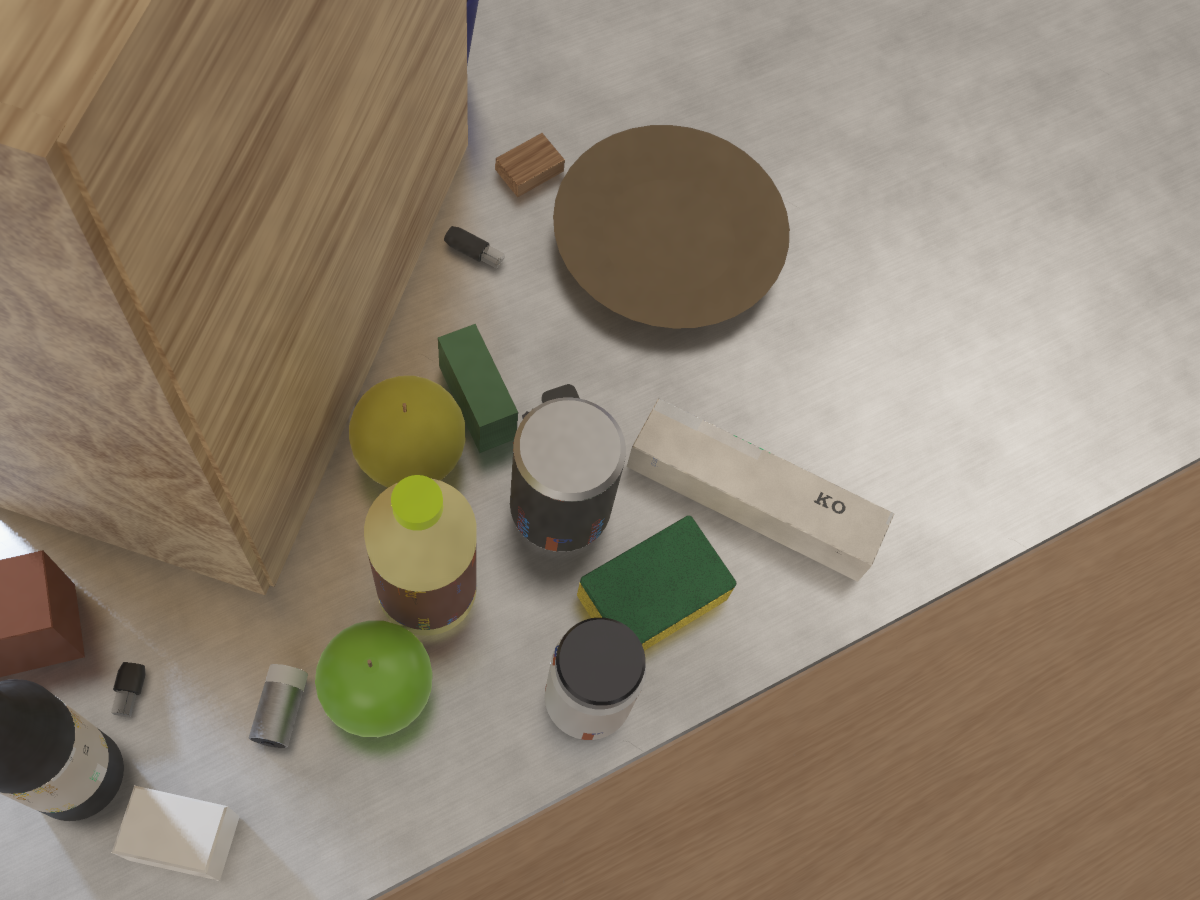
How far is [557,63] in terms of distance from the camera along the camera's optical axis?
1121mm

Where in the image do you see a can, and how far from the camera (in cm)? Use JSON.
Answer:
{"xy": [565, 473], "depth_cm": 85.5}

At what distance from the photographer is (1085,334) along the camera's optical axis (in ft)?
3.477

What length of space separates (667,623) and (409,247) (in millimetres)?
344

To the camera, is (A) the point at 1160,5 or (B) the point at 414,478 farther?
(A) the point at 1160,5

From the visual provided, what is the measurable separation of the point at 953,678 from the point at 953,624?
0.222ft

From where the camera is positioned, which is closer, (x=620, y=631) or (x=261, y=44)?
(x=261, y=44)

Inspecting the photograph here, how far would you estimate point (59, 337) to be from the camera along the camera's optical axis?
597 mm

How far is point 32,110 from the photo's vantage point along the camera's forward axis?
457 millimetres

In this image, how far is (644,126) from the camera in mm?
1075

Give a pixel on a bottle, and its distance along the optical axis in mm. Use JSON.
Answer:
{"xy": [423, 554], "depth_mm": 794}

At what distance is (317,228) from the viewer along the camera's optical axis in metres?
0.759

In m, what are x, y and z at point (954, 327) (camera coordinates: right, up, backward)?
(0.282, 0.097, -1.052)

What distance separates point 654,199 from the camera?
3.511ft

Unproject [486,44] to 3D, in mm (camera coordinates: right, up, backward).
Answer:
(-96, 344, -1122)

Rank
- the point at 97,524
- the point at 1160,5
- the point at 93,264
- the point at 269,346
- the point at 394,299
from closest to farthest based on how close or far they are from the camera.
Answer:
1. the point at 93,264
2. the point at 269,346
3. the point at 97,524
4. the point at 394,299
5. the point at 1160,5

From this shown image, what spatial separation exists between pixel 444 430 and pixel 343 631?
0.152 m

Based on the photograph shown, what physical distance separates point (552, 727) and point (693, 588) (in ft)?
0.442

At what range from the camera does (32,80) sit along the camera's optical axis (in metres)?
0.462
